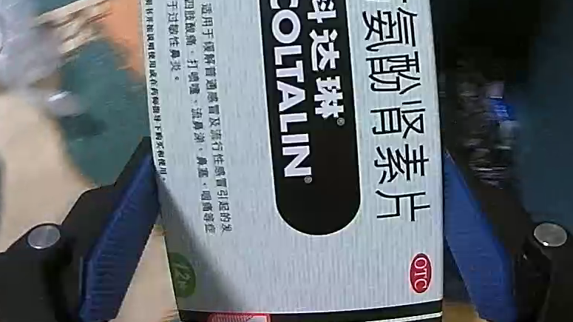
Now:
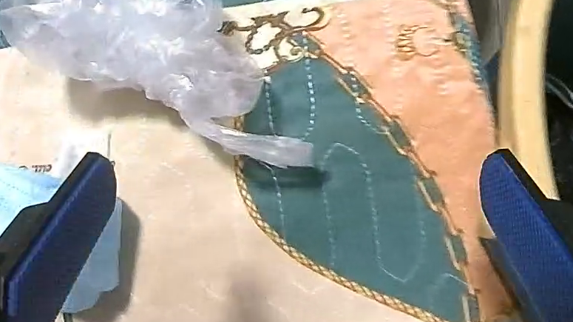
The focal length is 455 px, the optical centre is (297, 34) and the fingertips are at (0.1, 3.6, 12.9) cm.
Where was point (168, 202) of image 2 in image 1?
[20, 151]
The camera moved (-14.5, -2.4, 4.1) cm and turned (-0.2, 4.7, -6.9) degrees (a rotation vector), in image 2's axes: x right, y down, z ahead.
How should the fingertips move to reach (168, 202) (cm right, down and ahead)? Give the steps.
In image 1: (20, 151)
Lens distortion: too large to triangulate
Depth ≈ 18.5 cm
Right of the camera ≈ -5.7 cm
Down from the camera ≈ 7.4 cm
From the fingertips = (right, down, depth) − fingertips = (-5.7, 7.4, 18.5) − (0.1, 3.6, 12.9) = (-5.8, 3.8, 5.6) cm
If I closed now, would that point be between the fingertips? no
